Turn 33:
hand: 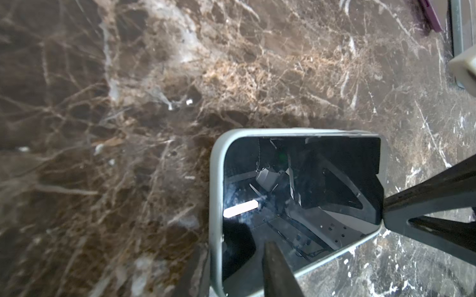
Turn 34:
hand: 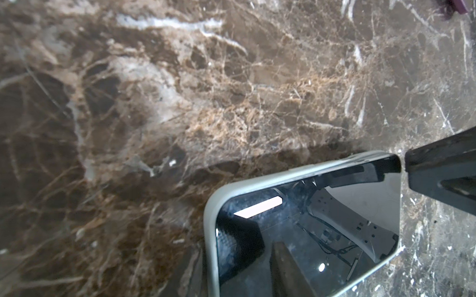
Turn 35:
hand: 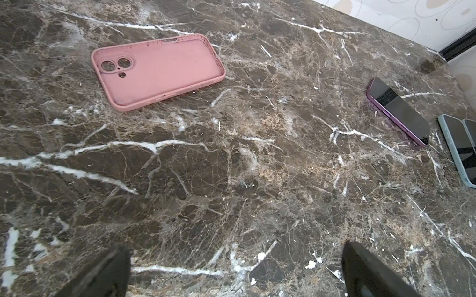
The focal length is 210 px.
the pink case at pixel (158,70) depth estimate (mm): 259
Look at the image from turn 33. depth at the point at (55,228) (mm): 73
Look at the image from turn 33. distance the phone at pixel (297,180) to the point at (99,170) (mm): 93
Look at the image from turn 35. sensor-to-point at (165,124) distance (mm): 244
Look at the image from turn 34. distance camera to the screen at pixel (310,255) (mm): 121
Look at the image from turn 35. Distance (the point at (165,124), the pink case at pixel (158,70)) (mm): 67
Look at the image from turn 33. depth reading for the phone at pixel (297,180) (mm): 119
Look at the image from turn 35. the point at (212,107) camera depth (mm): 276
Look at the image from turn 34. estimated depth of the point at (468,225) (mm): 268
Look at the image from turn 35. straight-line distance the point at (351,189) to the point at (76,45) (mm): 392
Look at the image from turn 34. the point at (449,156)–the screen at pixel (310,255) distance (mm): 103
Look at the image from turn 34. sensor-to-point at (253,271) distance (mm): 102
